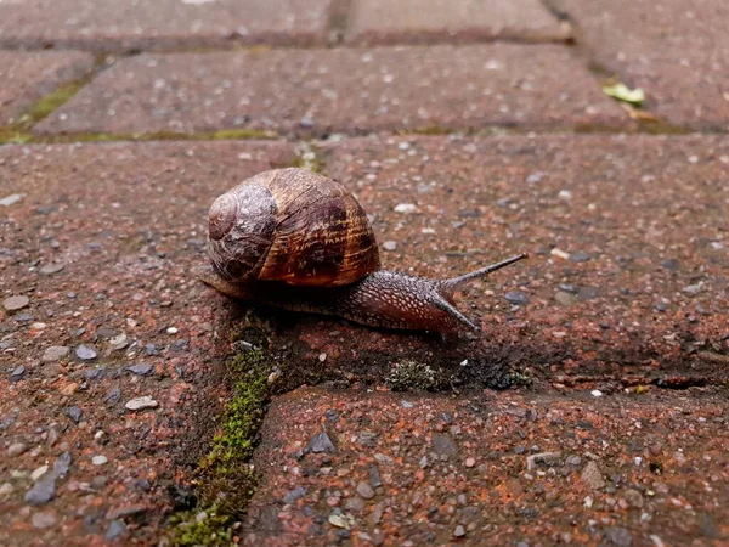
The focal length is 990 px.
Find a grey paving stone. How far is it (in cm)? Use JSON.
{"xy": [343, 92], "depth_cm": 33.6}
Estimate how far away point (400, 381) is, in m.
0.221
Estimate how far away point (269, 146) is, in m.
0.300
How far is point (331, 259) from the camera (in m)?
0.254
